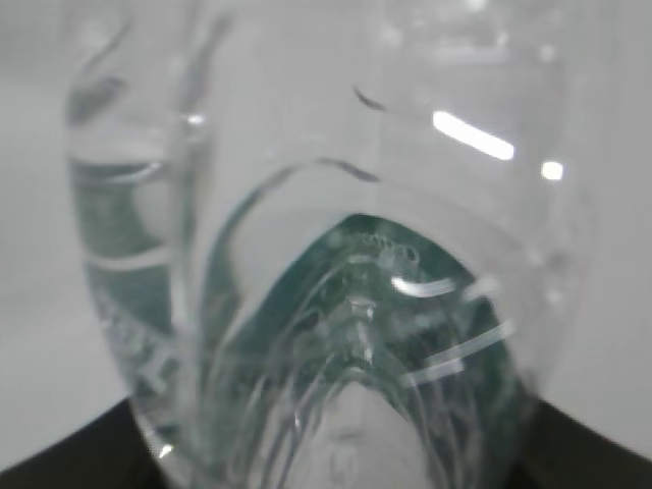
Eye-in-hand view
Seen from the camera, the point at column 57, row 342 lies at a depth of 24 cm.
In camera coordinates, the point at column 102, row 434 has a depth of 7 cm.
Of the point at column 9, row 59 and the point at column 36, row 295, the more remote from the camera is the point at column 36, row 295.
